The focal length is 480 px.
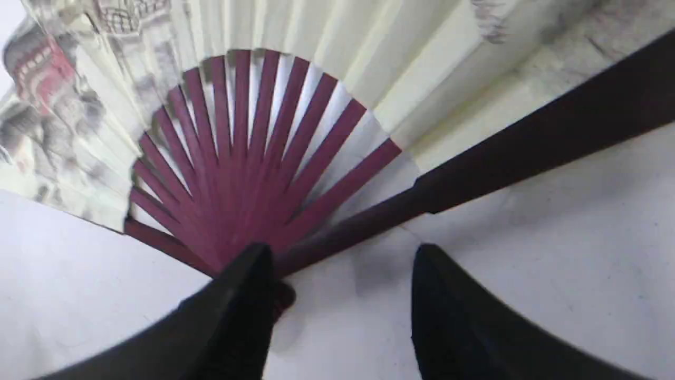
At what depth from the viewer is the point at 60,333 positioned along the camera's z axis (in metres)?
0.339

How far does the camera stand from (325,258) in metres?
0.194

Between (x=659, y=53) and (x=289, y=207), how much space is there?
5.26 inches

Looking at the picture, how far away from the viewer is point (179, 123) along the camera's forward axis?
0.796 ft

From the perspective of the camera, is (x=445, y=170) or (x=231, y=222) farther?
(x=231, y=222)

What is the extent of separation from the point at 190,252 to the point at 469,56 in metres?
0.162

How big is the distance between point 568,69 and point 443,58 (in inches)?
1.43

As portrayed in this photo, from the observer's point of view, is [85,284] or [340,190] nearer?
[340,190]

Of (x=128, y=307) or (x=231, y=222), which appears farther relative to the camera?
(x=128, y=307)

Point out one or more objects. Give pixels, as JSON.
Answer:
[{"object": "dark guard", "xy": [528, 152]}]

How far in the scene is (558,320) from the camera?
15.4 cm

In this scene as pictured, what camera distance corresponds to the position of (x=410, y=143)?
0.555ft

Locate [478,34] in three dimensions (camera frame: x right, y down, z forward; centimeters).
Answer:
(4.1, -3.9, 14.6)

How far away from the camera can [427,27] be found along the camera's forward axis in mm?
156

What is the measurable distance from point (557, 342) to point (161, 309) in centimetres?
24.6

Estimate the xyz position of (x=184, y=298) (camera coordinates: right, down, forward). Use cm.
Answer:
(-8.6, 7.3, 26.1)

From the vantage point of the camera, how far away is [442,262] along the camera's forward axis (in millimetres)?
104

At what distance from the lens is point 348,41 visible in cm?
17.7
